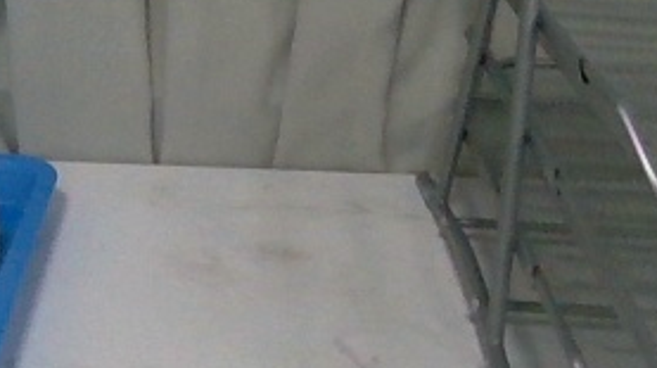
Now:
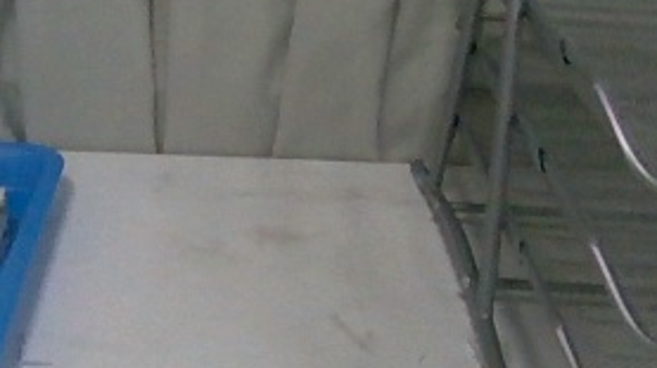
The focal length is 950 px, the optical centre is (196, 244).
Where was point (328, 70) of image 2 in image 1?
[331, 79]
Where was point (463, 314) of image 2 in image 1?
[472, 338]
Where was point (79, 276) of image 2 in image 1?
[72, 297]
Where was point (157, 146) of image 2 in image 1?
[154, 156]
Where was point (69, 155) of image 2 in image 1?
[63, 166]
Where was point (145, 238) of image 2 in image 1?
[141, 255]
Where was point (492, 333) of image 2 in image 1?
[503, 359]
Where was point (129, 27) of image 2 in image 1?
[124, 35]
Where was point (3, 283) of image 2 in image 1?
out of view
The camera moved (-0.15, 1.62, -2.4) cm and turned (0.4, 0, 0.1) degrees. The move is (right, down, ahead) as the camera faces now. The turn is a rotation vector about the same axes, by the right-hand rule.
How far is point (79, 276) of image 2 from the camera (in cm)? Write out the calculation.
In image 1: (72, 297)
Lens distortion: small
Corrected for the turn = (72, 297) rotated by (-0.4, 0, -0.1) degrees = (72, 304)
Parallax in y = 304 - 276 = 28 px
Pixels from centre = 304 - 244 = 60 px
Depth = (focal length · move down - pixels from centre · move ahead) / parallax = (950 · 1.62 - 60 · (-2.4)) / 28 = (1539 - (-144)) / 28 = 1683 / 28 = 60.1 cm
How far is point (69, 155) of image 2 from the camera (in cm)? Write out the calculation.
In image 1: (63, 166)
Lens distortion: small
Corrected for the turn = (63, 166) rotated by (-0.4, 0, -0.1) degrees = (63, 173)
Parallax in y = 173 - 155 = 18 px
Pixels from centre = 173 - 244 = -71 px
Depth = (focal length · move down - pixels from centre · move ahead) / parallax = (950 · 1.62 - (-71) · (-2.4)) / 18 = (1539 - 170.4) / 18 = 1368.6 / 18 = 76.0 cm
